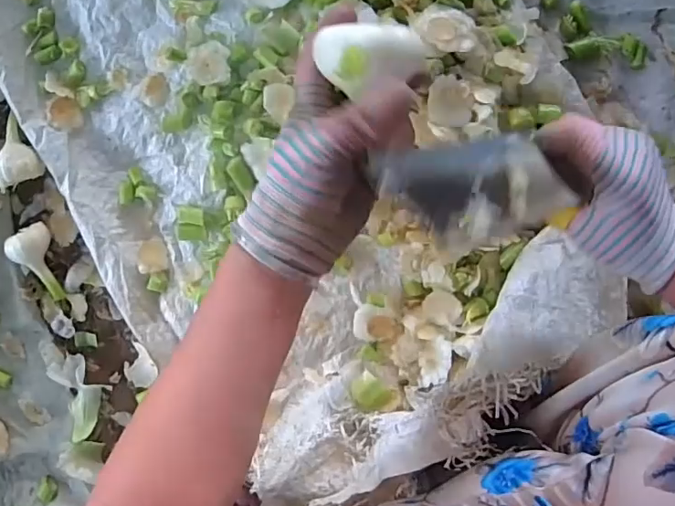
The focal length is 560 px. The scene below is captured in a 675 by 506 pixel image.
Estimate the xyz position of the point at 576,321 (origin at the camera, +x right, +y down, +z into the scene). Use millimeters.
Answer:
(207, 51, 448)

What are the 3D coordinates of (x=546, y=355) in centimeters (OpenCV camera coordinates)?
(16.9, 7.5, 42.1)

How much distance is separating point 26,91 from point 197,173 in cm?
19.5

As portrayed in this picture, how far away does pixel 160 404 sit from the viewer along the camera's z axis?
290 millimetres

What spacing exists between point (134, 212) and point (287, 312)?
0.274 metres

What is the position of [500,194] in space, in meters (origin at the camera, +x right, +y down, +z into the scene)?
(0.074, -0.028, 0.247)

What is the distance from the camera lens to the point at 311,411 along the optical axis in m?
0.517

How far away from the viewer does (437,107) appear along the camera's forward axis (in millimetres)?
443

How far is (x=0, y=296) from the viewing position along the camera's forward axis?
54.5 centimetres

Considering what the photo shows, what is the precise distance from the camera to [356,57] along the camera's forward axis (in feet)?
0.904

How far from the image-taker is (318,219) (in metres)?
0.288

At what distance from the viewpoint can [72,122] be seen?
1.615 ft

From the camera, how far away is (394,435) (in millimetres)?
418

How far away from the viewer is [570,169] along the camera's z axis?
290 millimetres
